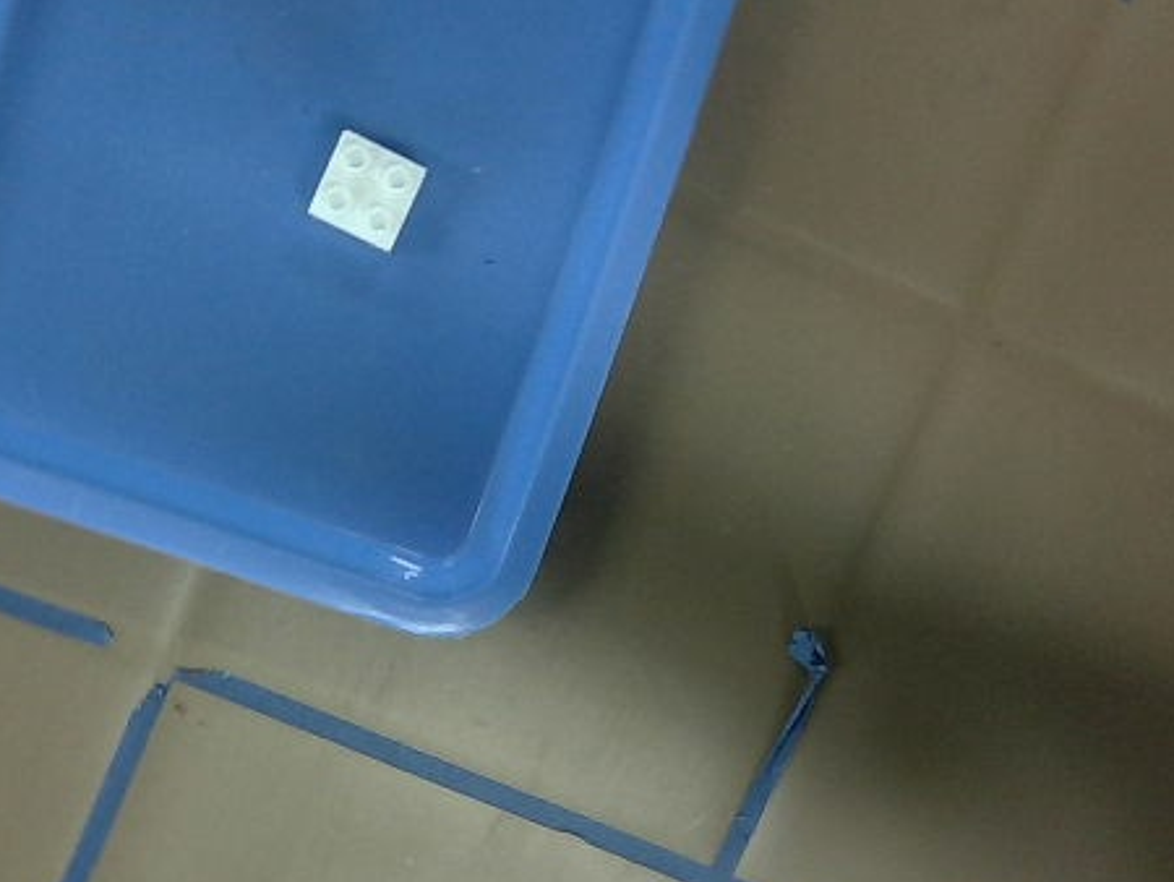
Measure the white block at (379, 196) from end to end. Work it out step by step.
Physical size ≈ 3.2 cm
Edge pixels: (326, 170), (408, 211)
Size in pixels = √((408 - 326)² + (211 - 170)²) = 92 px
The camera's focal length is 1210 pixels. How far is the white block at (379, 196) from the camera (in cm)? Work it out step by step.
Depth = focal length × physical size / size in pixels = 1210 × 3.2 / 92 = 42.1 cm
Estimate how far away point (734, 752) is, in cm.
48.8
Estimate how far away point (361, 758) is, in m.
0.48
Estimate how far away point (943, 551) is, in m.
0.48
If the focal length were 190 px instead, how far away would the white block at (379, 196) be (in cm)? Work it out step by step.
Depth = focal length × physical size / size in pixels = 190 × 3.2 / 92 = 6.6 cm
